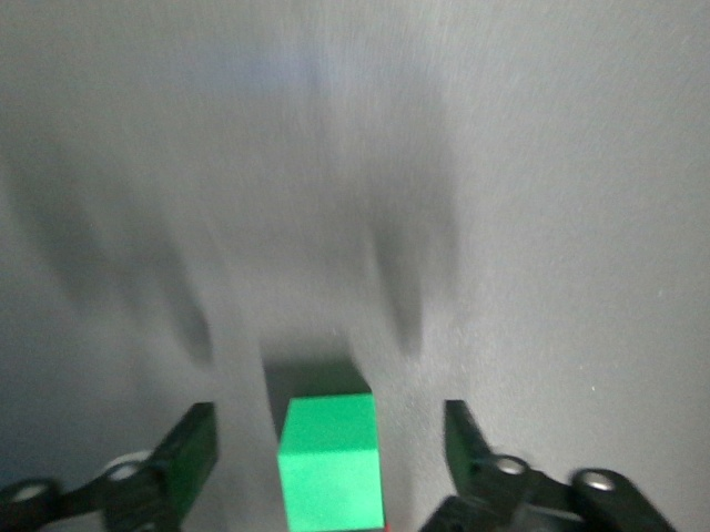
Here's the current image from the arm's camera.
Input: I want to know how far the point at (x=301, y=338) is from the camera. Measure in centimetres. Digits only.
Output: 17.6
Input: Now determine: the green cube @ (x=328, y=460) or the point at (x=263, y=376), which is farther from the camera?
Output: point at (x=263, y=376)
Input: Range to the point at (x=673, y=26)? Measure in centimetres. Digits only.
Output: 14.6
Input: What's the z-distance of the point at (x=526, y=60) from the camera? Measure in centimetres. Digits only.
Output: 14.9
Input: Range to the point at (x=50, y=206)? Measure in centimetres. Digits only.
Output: 15.7
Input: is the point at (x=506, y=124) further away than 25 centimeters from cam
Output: no
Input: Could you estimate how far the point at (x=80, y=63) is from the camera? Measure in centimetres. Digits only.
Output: 14.4
